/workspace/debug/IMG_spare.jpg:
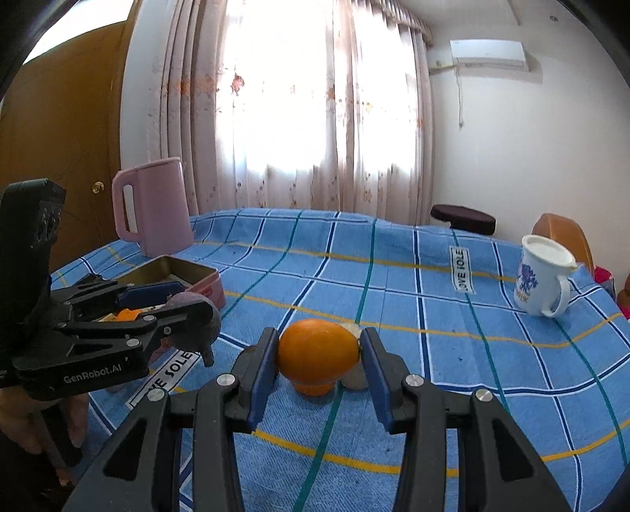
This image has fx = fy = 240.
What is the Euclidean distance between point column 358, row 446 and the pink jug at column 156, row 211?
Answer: approx 0.541 metres
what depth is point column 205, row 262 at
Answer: Roughly 0.419 metres.
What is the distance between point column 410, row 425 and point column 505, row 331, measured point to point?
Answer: Around 0.259 metres, point to point.
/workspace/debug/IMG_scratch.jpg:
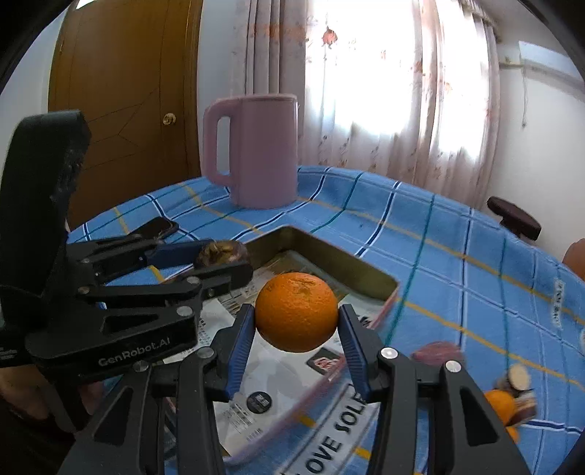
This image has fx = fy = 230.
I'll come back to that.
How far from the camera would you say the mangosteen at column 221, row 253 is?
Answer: 0.149 metres, roughly.
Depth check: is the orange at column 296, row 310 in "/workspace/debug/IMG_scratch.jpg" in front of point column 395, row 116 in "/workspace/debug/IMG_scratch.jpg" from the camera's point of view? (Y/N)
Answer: Y
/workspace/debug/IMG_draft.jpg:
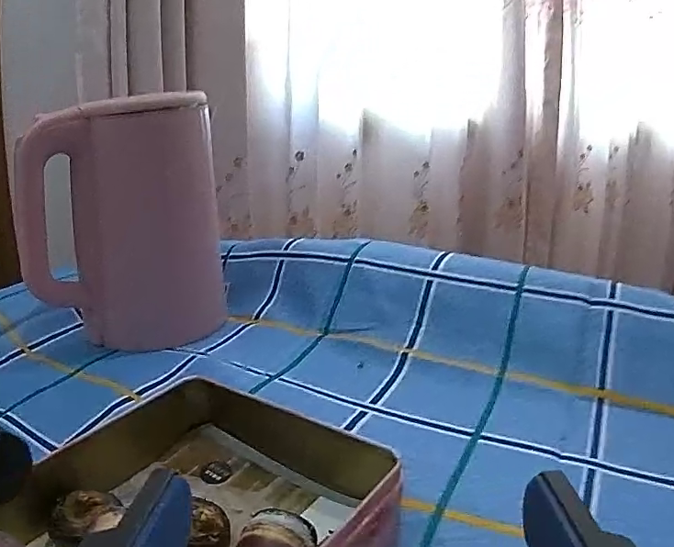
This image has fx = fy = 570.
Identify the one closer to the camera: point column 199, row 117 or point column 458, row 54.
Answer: Pretty sure it's point column 199, row 117.
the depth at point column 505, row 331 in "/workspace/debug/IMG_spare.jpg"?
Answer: Point column 505, row 331 in "/workspace/debug/IMG_spare.jpg" sits about 0.223 metres away.
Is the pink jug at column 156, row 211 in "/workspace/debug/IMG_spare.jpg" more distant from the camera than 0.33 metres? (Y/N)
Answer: Y
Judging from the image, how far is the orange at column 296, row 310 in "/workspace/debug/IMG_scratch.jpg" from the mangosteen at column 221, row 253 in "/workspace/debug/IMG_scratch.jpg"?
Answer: About 0.073 metres.
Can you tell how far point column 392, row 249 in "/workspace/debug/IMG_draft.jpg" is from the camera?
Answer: Approximately 0.524 metres.
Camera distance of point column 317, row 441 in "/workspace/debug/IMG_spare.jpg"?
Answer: It's roughly 0.139 metres from the lens.
